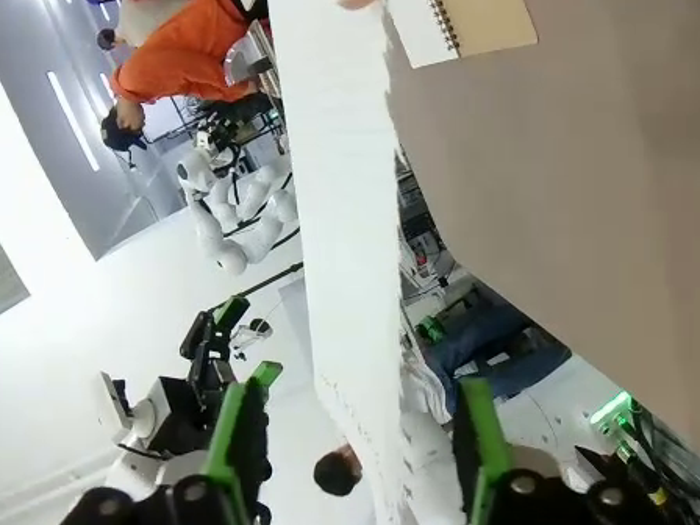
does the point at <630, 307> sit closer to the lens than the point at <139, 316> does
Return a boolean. True
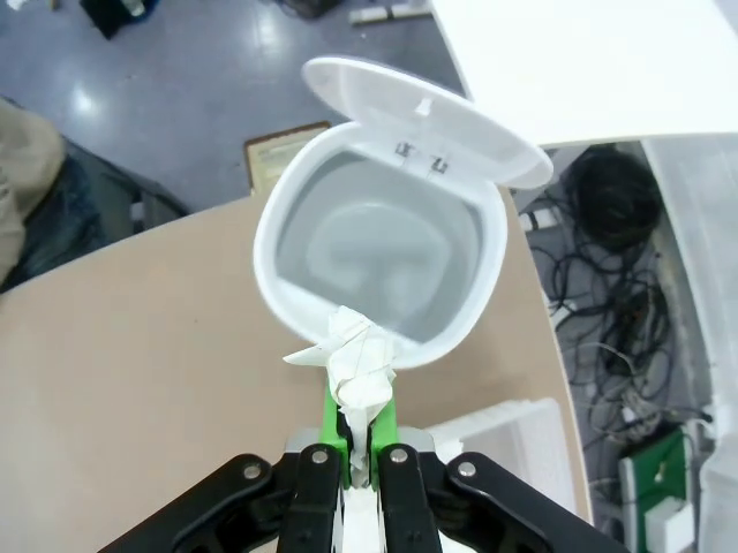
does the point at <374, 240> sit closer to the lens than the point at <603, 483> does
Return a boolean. True
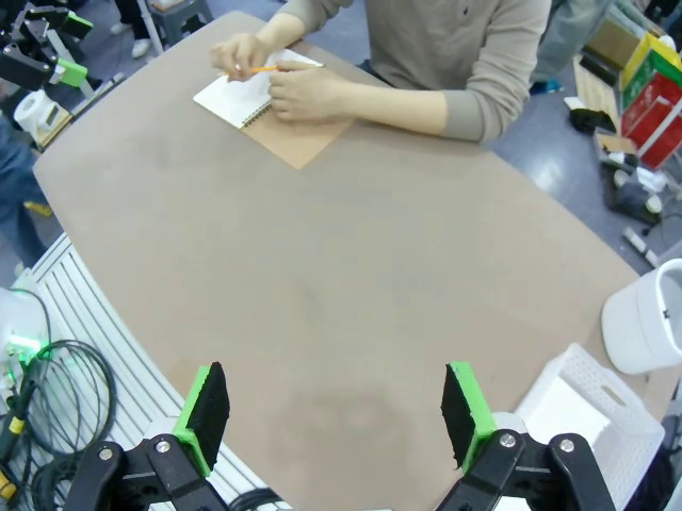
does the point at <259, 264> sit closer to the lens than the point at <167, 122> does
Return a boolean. True
